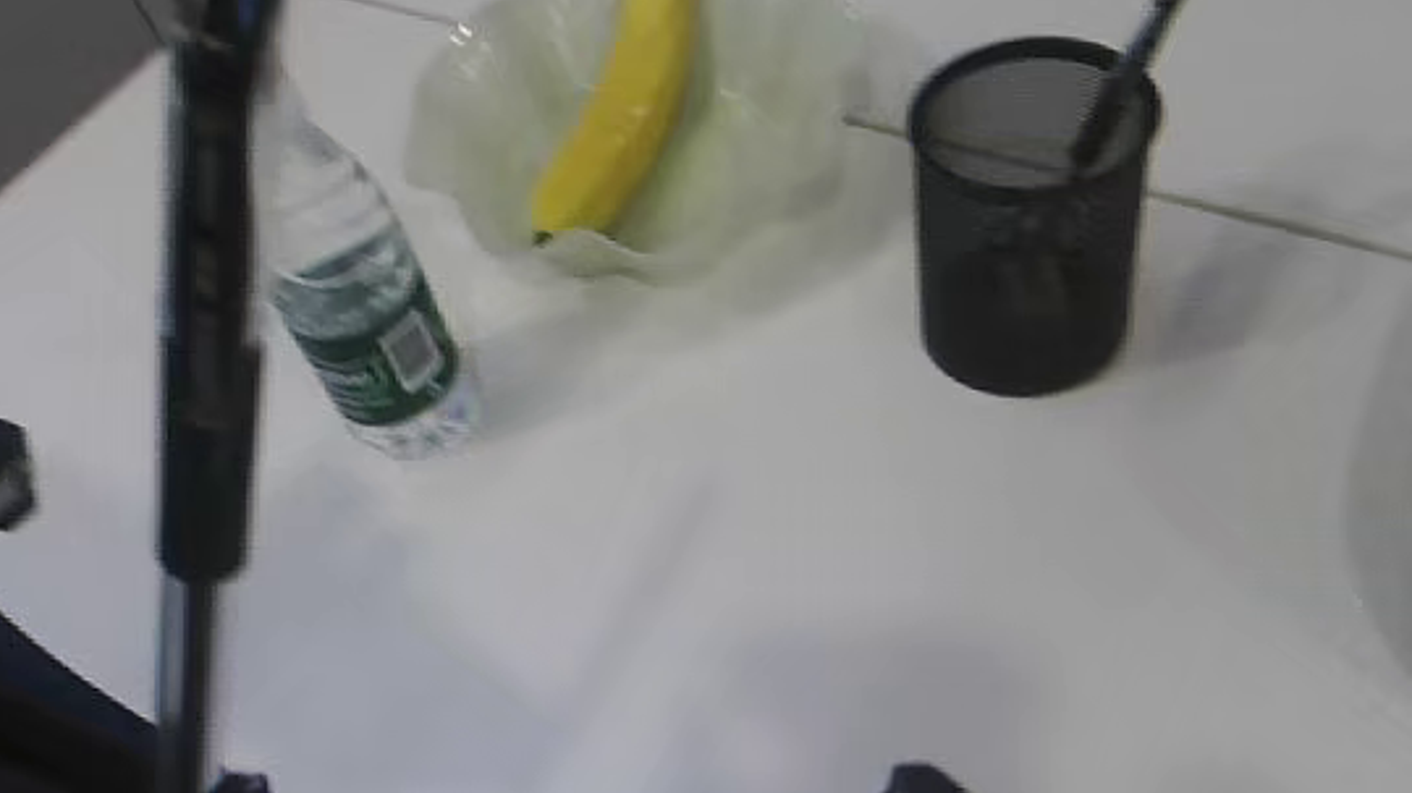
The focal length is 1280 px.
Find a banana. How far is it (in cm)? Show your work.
Pixel: (627, 92)
Edge pixels: (593, 90), (676, 122)
Span in pixels = √((676 − 593)² + (122 − 90)²) = 89 px
Actual span ≈ 4.3 cm
Distance = focal length × actual span ÷ span in pixels = 1280 × 4.3 ÷ 89 = 61.8 cm
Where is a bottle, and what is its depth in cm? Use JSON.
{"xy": [368, 325], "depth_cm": 50.5}
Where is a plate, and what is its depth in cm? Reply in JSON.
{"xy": [784, 142], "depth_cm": 61.9}
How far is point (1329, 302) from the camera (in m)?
0.498
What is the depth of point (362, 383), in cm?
52.8
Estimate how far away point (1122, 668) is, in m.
0.434
